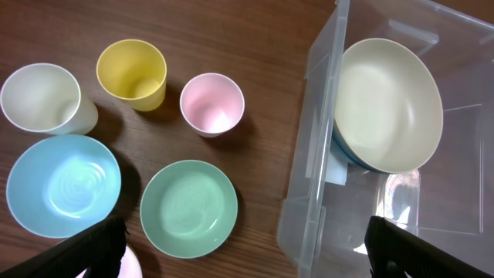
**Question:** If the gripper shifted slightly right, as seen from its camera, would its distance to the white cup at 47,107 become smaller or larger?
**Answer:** larger

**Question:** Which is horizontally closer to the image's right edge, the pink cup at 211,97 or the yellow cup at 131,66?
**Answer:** the pink cup

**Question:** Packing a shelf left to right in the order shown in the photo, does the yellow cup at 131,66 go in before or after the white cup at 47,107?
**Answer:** after

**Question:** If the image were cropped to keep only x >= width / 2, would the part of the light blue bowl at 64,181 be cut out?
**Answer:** yes

